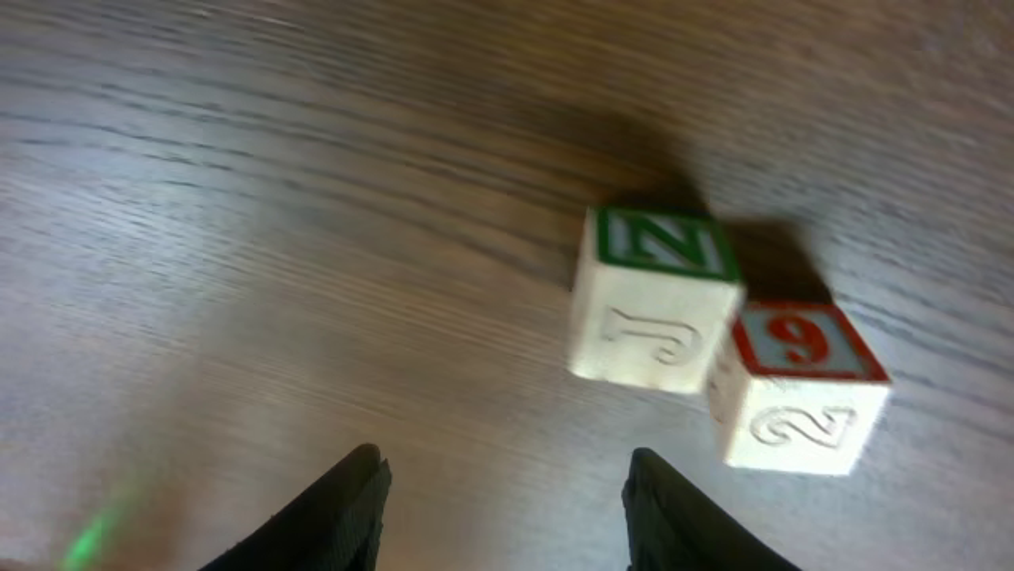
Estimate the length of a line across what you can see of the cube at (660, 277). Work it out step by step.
Real span ≈ 4.0 cm
Opposite edges: (643, 386), (671, 213)
Span in pixels = sqrt((671 - 643)^2 + (386 - 213)^2) = 175 px
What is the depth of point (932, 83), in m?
0.10
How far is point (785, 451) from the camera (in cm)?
12.0
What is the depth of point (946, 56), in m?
0.10
